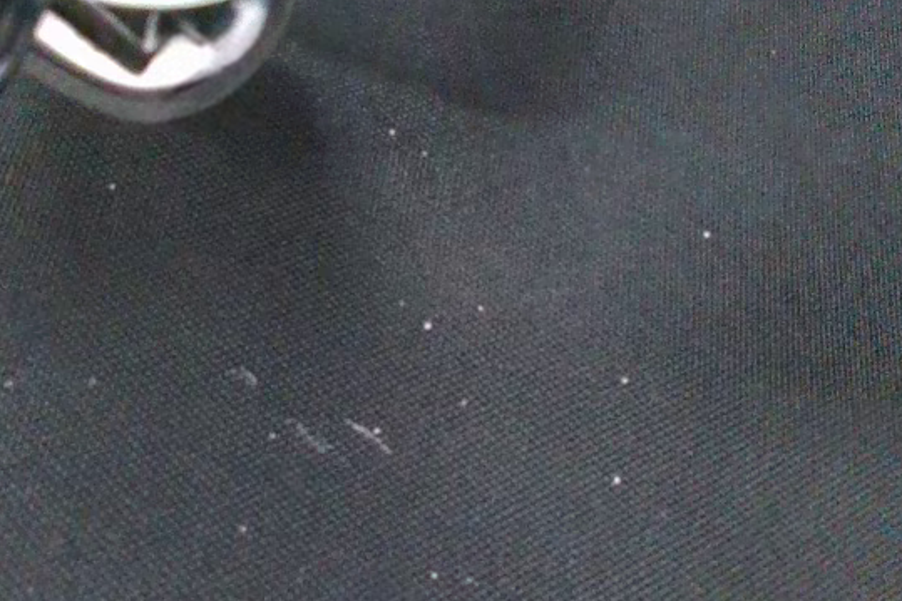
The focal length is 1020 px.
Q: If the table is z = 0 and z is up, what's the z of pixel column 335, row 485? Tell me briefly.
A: It's 0 mm up.
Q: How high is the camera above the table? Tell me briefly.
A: The camera is at 106 mm.
